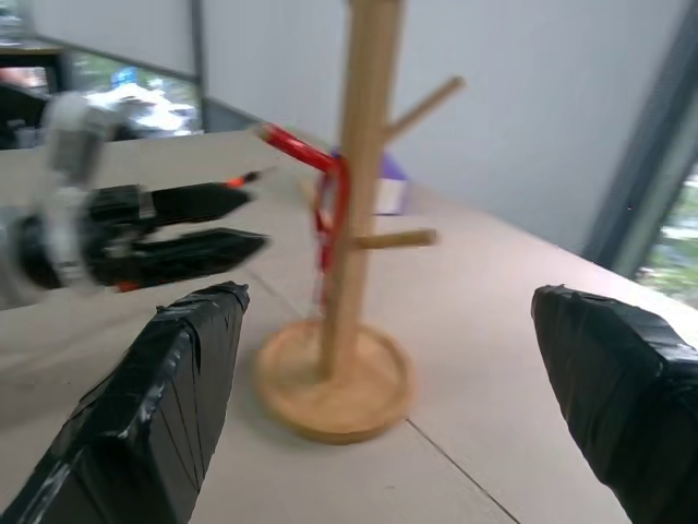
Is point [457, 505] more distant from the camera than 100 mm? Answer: yes
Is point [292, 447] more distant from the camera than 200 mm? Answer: yes
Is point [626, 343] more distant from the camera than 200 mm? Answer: no
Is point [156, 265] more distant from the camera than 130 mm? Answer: yes
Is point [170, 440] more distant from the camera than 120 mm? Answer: no
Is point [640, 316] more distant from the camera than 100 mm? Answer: no
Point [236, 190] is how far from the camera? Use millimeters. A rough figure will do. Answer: 334 mm
